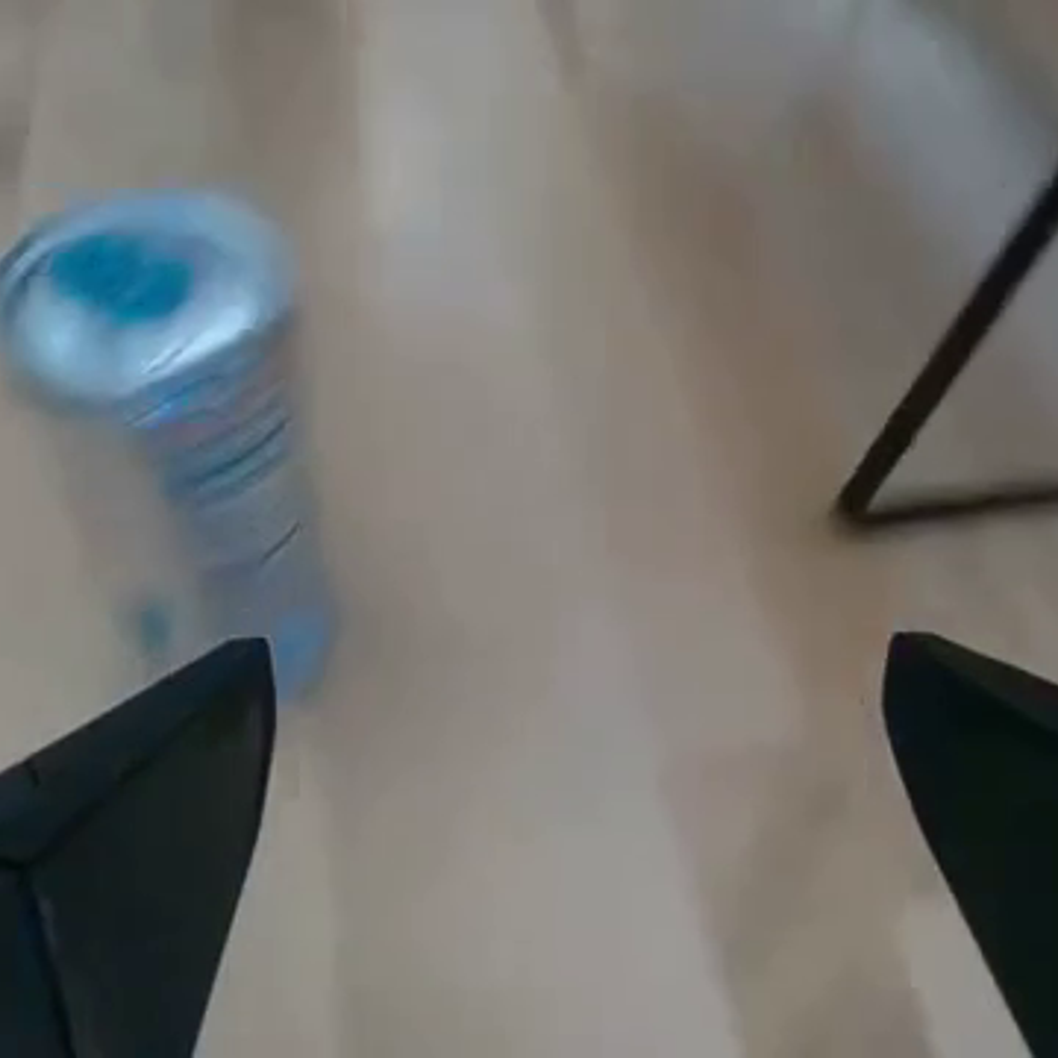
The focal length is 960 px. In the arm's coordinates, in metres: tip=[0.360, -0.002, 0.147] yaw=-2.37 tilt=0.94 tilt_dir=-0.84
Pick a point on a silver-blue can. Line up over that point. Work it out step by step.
Silver-blue can: pixel (139, 295)
Spot straight below the gripper: (496, 941)
Offset right in the image ≈ -0.070 m
Offset up in the image ≈ 0.081 m
Image right, in the arm's axes = (cos(yaw), sin(yaw)) = (cos(-2.37), sin(-2.37)) = (-0.717, -0.697)
Image up, in the arm's axes = (-sin(yaw), cos(yaw)) = (0.697, -0.717)
Move = offset right × image right + offset up × image up = -0.070 × (-0.717, -0.697) + 0.081 × (0.697, -0.717) = (0.107, -0.009) m
Goal = tip + move = (0.360, -0.002) + (0.107, -0.009) = (0.467, -0.011) m
Length of the move = √(0.107² + (-0.009)²) = 0.107 m
Lined up before moving (within 0.02 m)? 0.107 ≥ 0.02, so no
